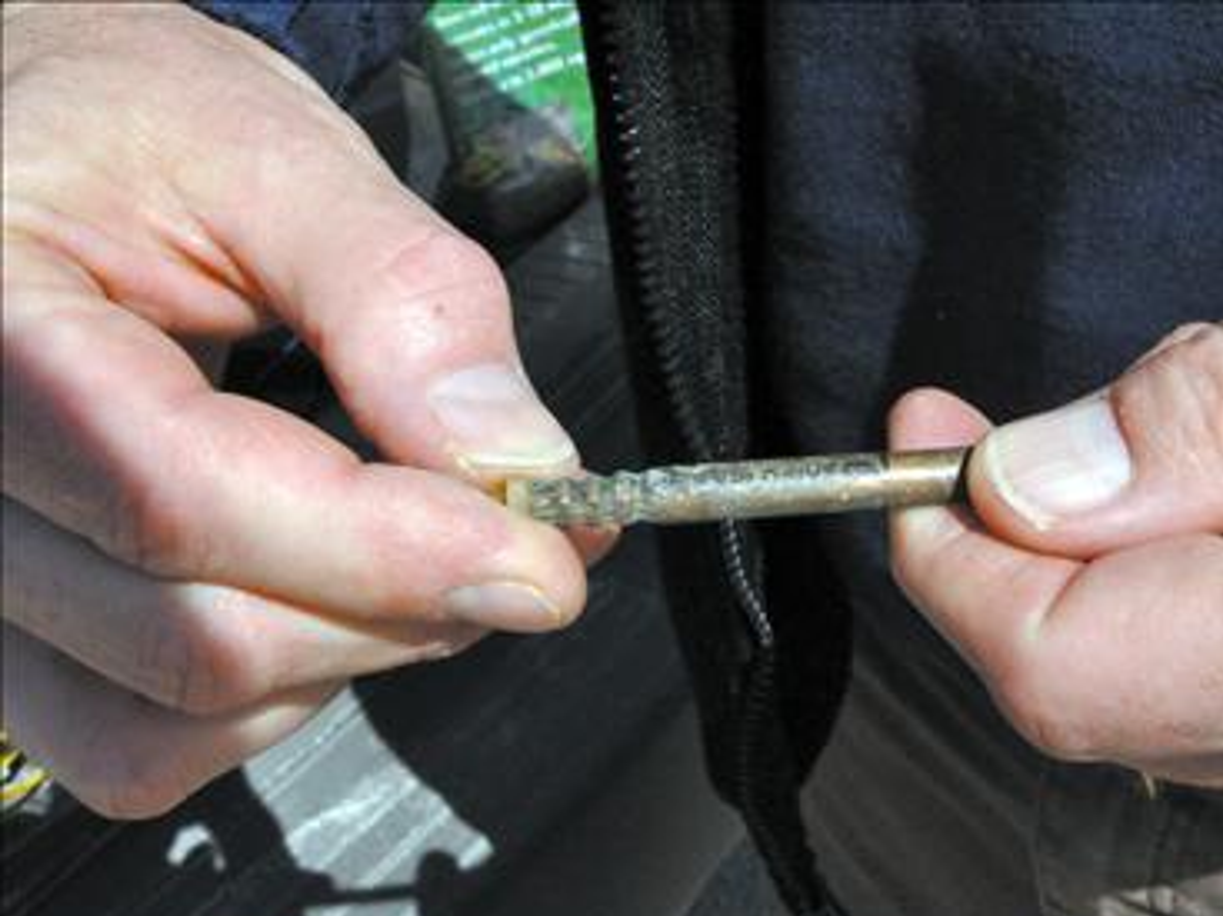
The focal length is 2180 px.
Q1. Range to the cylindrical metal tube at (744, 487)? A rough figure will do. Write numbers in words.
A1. Twenty-eight centimetres.

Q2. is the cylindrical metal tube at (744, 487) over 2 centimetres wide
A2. No.

